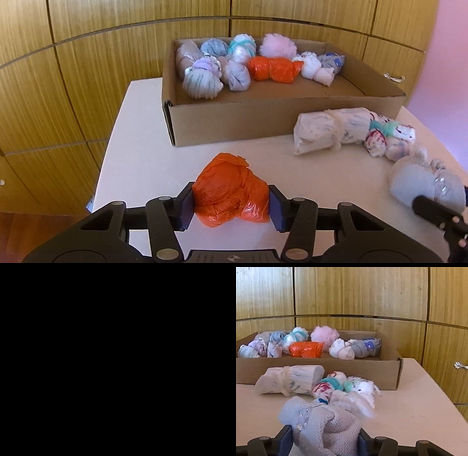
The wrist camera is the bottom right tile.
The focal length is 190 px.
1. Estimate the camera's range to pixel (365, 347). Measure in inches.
14.3 inches
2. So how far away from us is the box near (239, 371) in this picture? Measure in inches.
10.5 inches
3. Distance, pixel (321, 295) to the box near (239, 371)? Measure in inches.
10.1 inches
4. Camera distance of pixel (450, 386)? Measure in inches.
20.1 inches
